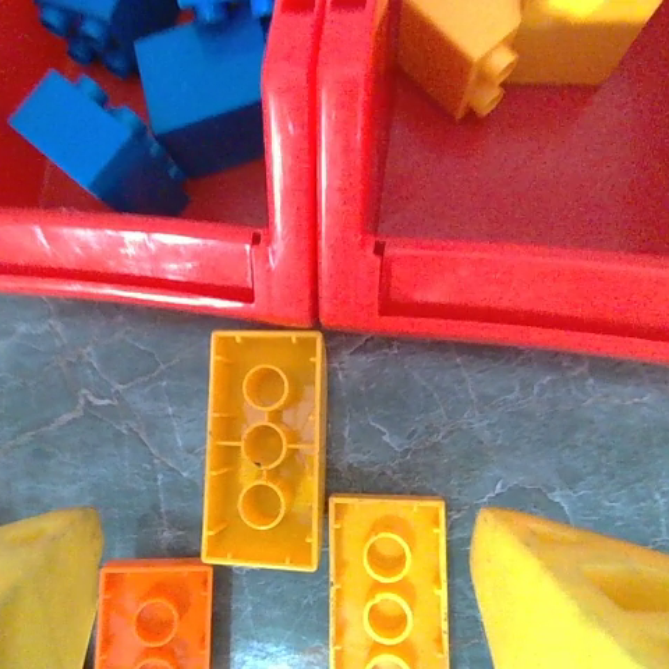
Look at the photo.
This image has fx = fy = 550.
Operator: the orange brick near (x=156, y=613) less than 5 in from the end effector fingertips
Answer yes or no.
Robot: yes
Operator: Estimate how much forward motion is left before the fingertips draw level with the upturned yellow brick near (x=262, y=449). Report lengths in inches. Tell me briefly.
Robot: 2.1 in in the pointing direction.
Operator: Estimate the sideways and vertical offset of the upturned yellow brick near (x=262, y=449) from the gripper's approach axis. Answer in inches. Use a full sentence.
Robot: The gripper should go 0.3 in to the left and 1.0 in down.
